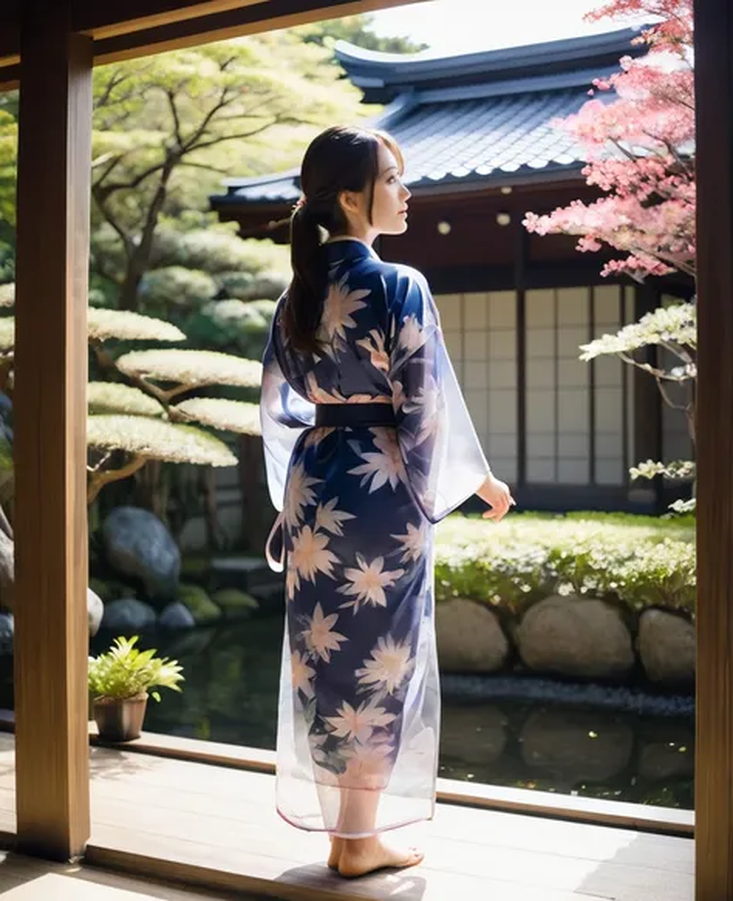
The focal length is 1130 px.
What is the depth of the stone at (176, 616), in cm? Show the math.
Edge pixels: (157, 621), (195, 621)
Physical size ≈ 29.9 cm
Size in pixels = 195 − 157 = 38 px
Depth = focal length × physical size ÷ size in pixels = 1130 × 29.9 ÷ 38 = 889.1 cm
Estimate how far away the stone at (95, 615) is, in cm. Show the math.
Edge pixels: (91, 589), (92, 636)
Physical size ≈ 28.0 cm
Size in pixels = √((92 − 91)² + (636 − 589)²) = 47 px
Depth = focal length × physical size ÷ size in pixels = 1130 × 28.0 ÷ 47 = 673.2 cm
